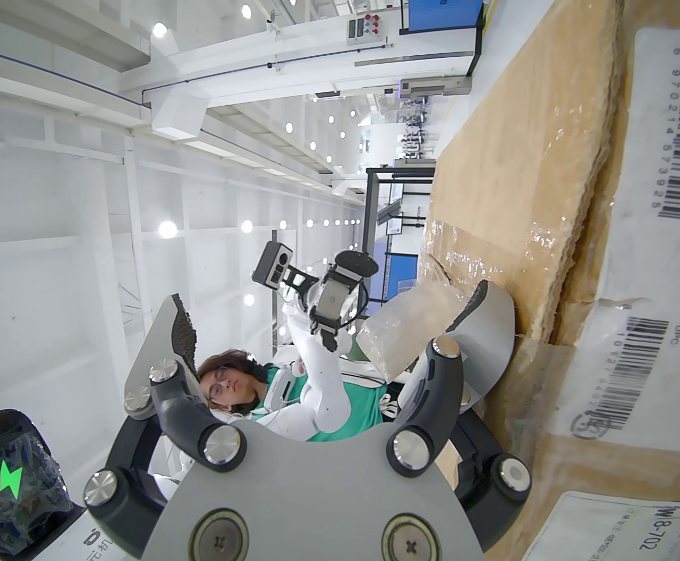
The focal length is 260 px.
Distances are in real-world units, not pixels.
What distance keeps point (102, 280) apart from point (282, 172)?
327.2cm

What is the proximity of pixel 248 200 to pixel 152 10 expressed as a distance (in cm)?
276.7

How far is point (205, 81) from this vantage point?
3.342 m

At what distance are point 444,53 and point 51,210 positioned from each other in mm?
5217

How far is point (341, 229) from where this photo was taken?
6.480 metres

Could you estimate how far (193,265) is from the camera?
394.0cm

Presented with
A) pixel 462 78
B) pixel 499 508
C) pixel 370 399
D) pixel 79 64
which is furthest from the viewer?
pixel 462 78

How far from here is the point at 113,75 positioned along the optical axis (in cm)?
305.3

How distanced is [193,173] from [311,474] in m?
4.572

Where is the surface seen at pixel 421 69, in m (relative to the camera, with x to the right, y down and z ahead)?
(1.385, -2.926, 3.464)

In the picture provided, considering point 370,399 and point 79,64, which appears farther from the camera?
point 79,64

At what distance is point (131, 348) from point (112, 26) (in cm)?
386.5

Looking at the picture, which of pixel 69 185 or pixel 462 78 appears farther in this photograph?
pixel 462 78

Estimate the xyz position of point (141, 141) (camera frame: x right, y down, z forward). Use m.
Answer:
(-2.398, -1.746, 3.285)

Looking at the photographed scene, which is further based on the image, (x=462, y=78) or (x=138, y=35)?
(x=462, y=78)

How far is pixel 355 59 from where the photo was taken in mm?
3405

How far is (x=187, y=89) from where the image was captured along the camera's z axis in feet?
10.991

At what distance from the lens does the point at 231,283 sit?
4522mm

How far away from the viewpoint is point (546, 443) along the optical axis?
0.237 ft

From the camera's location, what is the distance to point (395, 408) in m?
0.823

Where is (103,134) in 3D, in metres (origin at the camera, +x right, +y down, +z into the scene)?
(-2.651, -1.689, 2.963)

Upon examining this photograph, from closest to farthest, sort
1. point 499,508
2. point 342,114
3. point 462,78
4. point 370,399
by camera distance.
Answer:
point 499,508, point 370,399, point 462,78, point 342,114

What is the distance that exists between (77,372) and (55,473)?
138.76 inches
